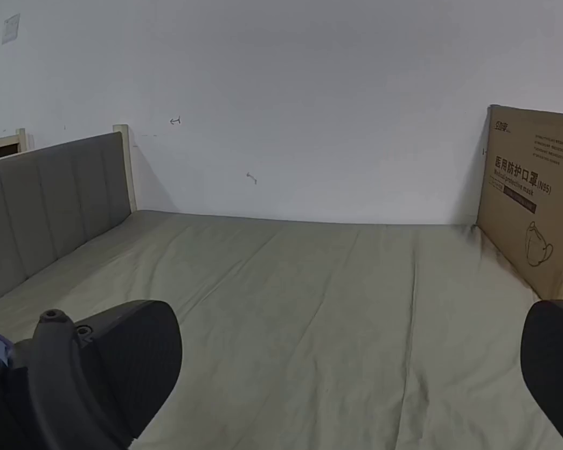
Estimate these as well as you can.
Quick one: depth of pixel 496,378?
438 millimeters
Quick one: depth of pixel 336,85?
995 millimeters
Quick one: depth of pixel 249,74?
1040 millimeters
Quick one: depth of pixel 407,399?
451 millimeters
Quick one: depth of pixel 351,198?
1151 millimeters
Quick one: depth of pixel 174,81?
1108 millimeters
